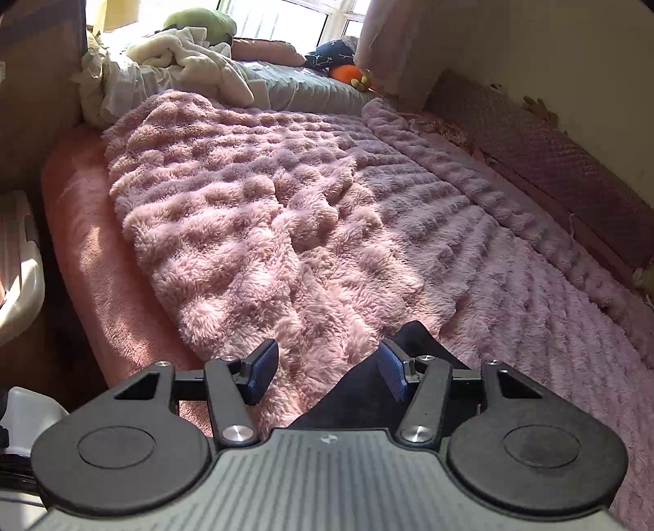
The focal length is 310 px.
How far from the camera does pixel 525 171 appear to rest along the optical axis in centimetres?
161.4

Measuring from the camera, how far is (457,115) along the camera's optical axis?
5.905 ft

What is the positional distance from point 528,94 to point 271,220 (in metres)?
2.335

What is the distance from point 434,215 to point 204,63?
69.7 centimetres

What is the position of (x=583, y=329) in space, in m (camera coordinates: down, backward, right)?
(0.115, -0.458, 0.530)

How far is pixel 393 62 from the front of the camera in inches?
55.77

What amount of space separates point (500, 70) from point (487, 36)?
0.321 m

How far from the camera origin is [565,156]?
141.8 centimetres

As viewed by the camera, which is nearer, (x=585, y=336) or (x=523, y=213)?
(x=585, y=336)

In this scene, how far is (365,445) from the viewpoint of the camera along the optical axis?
5.7 cm

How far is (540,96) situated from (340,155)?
2.068 meters

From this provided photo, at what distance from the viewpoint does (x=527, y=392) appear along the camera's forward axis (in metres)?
0.071

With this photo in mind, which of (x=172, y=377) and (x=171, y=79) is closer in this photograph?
(x=172, y=377)

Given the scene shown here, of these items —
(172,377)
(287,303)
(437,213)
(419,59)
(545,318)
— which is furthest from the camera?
(419,59)

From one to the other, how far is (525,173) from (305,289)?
1961mm

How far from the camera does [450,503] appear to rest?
1.54 inches

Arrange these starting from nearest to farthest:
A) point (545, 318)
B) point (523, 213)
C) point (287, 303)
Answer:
1. point (287, 303)
2. point (545, 318)
3. point (523, 213)

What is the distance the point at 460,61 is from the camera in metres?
1.812

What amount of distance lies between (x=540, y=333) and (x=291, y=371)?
396 millimetres

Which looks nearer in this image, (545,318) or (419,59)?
(545,318)

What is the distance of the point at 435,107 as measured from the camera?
186.2 cm

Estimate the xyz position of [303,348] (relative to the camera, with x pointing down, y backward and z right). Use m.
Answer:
(0.068, -0.274, -0.021)

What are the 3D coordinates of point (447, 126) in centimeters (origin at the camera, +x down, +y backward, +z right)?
(-81.5, -145.5, 66.7)
